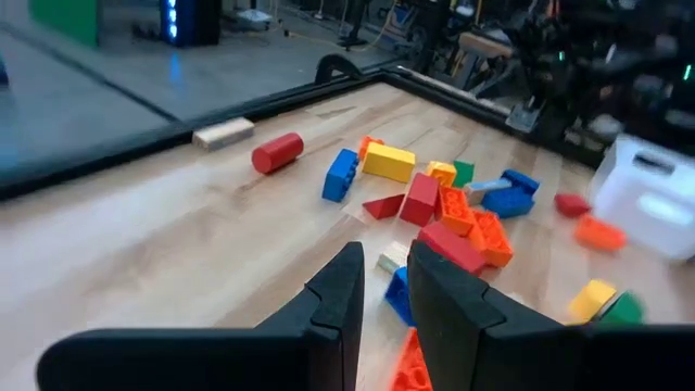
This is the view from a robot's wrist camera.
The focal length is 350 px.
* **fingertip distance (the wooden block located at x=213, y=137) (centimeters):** 35
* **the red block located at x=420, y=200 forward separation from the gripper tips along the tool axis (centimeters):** 25
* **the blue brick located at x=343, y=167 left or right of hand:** left
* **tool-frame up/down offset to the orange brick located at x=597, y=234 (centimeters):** 13 down
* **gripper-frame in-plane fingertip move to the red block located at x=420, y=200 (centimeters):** 6 right; 7 down
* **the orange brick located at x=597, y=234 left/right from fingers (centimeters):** 29 right
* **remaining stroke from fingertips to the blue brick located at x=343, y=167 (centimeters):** 27
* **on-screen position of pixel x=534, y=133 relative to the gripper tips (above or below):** above
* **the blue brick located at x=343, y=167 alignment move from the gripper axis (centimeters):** 2 left; 4 down
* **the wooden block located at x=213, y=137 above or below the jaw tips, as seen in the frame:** above
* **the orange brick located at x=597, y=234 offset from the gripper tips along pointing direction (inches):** 11
